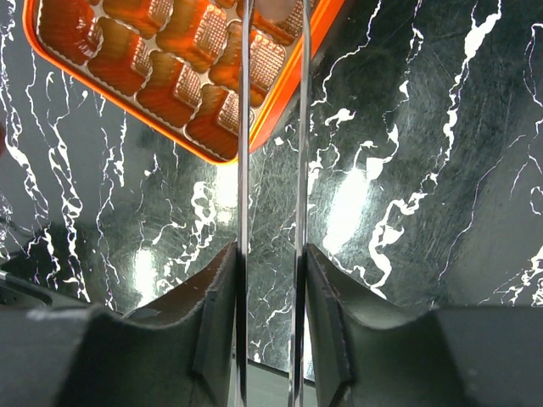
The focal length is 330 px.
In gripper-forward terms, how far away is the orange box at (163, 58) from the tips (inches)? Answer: 6
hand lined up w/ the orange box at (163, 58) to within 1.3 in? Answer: No
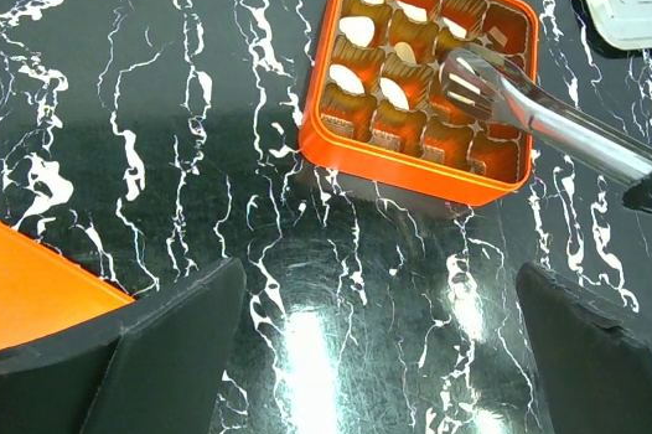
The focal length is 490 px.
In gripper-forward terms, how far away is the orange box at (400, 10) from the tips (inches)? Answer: 12
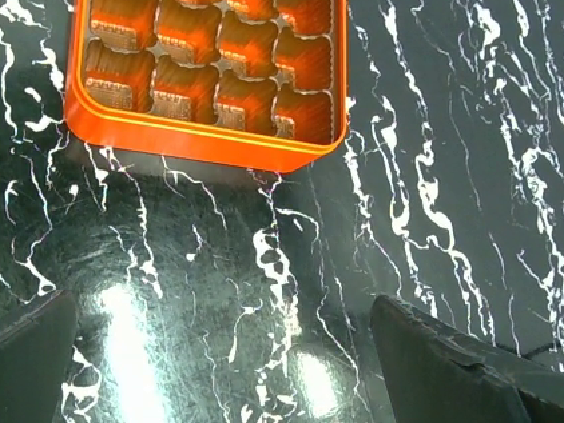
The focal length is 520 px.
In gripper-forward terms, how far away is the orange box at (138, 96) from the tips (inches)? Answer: 9
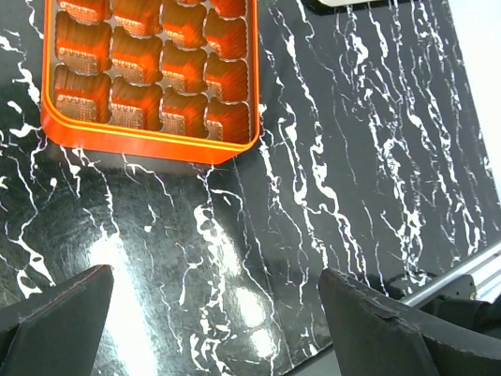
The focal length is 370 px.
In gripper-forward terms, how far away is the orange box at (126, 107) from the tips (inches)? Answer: 9
